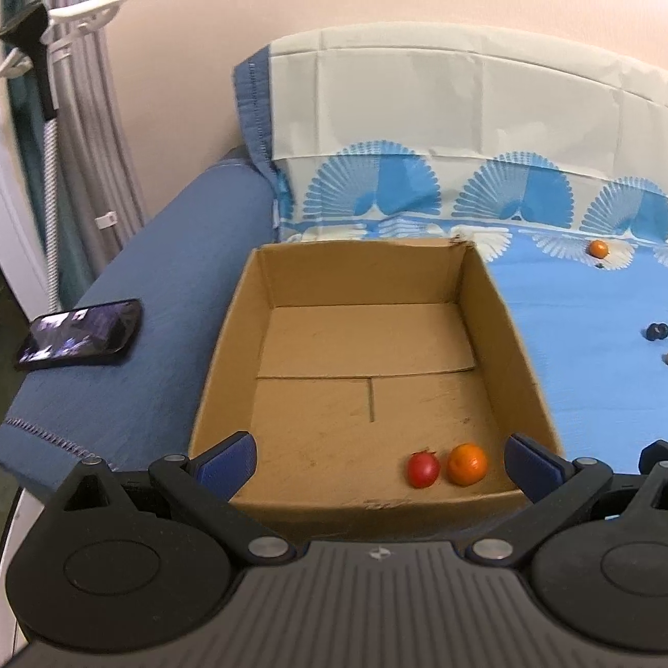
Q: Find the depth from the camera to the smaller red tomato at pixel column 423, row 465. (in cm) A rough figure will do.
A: 34
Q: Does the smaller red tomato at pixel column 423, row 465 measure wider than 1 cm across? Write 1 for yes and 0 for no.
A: 1
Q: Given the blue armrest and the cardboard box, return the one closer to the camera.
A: blue armrest
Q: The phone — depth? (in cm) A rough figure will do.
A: 28
